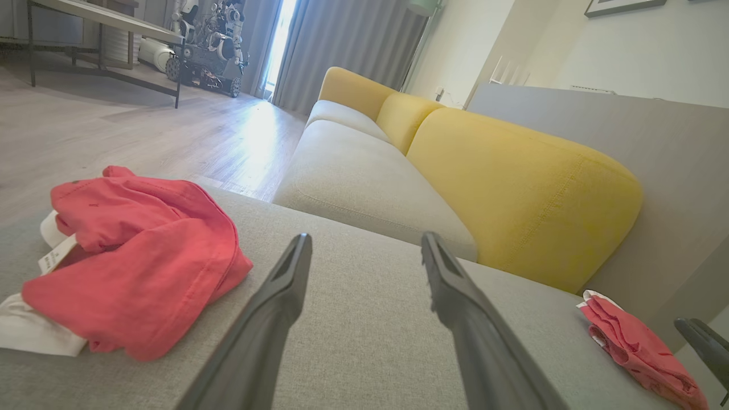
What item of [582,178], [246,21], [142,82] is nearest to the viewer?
[582,178]

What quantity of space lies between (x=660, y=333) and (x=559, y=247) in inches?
13.09

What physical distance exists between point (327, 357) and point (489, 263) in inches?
26.21

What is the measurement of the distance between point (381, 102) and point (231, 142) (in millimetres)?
1581

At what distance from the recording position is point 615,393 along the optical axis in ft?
1.10

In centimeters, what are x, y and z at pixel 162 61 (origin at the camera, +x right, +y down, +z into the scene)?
(-196.0, -152.0, 262.2)

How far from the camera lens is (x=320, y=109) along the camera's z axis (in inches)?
80.69

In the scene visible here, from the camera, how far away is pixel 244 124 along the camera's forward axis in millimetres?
2148

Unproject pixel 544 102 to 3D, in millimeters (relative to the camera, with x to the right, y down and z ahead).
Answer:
(791, -507, 1195)

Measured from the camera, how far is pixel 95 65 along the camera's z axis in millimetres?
2037

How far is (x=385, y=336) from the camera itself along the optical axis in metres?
0.28

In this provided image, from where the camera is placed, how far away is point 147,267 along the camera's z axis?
0.640 feet

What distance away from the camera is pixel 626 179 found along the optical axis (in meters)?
0.67

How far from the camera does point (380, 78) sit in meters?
3.49

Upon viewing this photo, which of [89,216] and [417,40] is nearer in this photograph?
[89,216]

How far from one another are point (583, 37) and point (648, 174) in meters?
1.13

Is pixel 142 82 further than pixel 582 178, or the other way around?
pixel 142 82

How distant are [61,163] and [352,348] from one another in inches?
50.45

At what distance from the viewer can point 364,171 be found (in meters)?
0.87

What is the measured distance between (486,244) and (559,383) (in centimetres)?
52.4

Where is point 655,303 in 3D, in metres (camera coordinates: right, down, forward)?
(0.709, 0.210, 0.639)

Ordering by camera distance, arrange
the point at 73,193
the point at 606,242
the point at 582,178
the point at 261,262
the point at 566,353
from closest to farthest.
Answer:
the point at 73,193
the point at 261,262
the point at 566,353
the point at 582,178
the point at 606,242

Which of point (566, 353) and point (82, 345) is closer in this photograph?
point (82, 345)
